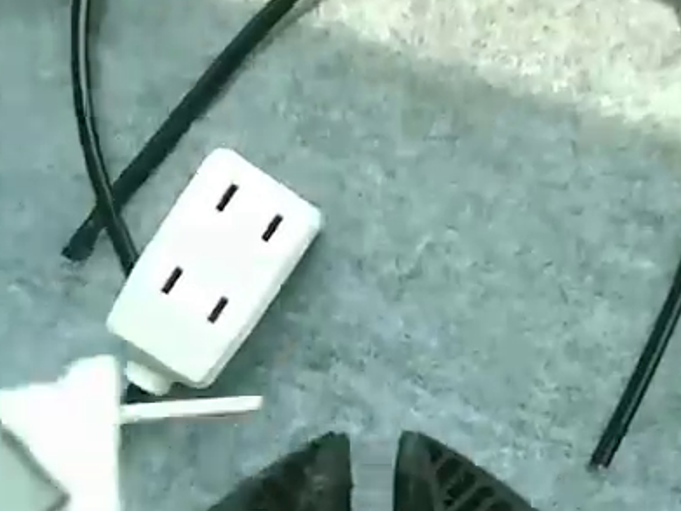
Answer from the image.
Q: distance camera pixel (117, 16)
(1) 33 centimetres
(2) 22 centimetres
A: (2)
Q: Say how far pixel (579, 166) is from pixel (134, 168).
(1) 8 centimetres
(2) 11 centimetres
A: (2)
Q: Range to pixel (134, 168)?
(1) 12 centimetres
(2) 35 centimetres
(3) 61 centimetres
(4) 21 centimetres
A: (4)
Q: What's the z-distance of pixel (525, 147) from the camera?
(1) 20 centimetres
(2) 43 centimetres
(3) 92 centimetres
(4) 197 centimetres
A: (1)
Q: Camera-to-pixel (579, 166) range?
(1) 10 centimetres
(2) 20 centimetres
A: (2)
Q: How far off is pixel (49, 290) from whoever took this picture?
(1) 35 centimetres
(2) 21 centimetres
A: (2)
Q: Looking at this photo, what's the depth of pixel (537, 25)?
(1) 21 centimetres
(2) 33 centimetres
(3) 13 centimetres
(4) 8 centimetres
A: (1)
